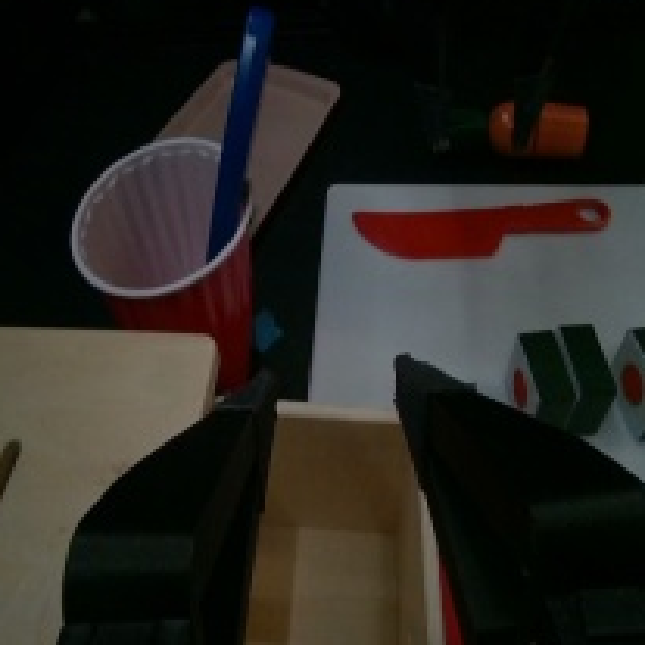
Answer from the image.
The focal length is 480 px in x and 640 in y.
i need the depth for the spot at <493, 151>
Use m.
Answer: 0.406 m
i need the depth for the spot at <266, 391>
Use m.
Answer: 0.131 m
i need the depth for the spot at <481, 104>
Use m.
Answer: 0.448 m
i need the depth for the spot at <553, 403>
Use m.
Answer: 0.250 m
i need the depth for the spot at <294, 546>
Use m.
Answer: 0.248 m
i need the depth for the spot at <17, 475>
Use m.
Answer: 0.170 m
